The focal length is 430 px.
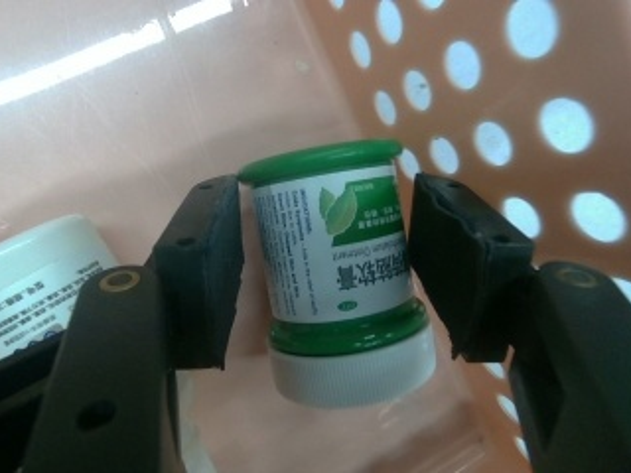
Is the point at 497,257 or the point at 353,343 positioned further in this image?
the point at 353,343

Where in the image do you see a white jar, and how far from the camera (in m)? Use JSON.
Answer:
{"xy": [34, 282], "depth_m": 0.081}

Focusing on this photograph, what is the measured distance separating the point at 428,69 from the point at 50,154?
9.4 centimetres

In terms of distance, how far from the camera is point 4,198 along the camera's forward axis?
10.5 centimetres

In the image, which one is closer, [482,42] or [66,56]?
[482,42]

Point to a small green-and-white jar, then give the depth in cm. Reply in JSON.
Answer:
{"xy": [340, 270], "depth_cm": 8.7}

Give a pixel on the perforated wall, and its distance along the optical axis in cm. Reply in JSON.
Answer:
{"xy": [517, 127], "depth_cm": 7.4}

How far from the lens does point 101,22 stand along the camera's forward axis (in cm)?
10.8

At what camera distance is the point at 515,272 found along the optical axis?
6.6 centimetres

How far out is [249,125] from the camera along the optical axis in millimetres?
119

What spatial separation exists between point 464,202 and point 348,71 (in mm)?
54

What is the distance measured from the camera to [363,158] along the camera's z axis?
0.085 metres

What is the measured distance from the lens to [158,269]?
0.066 meters

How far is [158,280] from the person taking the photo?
0.209 ft

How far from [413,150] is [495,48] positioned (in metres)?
0.037

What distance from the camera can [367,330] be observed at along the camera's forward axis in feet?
0.291

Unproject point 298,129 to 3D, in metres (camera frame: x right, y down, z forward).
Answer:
(-0.005, -0.031, 0.122)

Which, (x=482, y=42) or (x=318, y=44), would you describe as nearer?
(x=482, y=42)

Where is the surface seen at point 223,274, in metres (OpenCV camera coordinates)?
(-0.017, 0.007, 0.077)

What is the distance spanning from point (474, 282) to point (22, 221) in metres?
0.107
